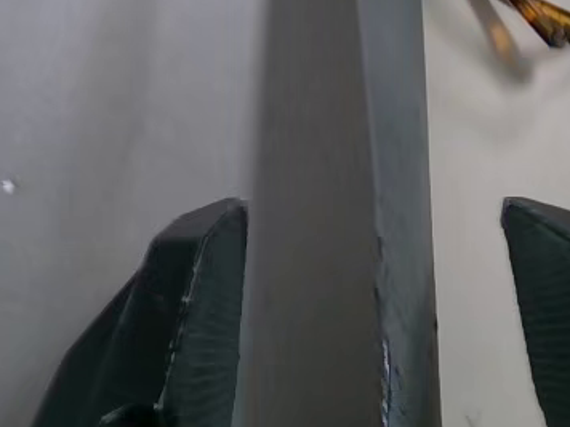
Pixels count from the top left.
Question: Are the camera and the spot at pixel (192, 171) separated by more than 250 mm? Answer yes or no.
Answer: no

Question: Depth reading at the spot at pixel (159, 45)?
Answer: 141 mm

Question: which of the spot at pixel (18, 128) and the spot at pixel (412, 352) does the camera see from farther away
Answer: the spot at pixel (18, 128)

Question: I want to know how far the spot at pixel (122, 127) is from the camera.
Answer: 134 mm

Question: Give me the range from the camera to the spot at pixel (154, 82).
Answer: 137 mm

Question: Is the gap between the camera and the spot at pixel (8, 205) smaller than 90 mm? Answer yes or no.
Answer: no

